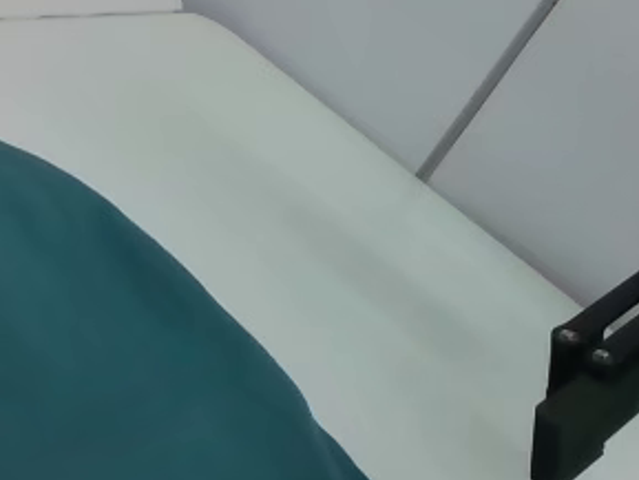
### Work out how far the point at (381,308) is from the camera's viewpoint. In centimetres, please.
63 cm

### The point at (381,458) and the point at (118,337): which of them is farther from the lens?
the point at (381,458)

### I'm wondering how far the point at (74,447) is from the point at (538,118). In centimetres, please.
53 cm

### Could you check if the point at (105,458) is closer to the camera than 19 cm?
no

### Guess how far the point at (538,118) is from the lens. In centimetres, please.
79 cm

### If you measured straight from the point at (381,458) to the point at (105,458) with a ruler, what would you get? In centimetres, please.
21 cm

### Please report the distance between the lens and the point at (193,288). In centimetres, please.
38 cm

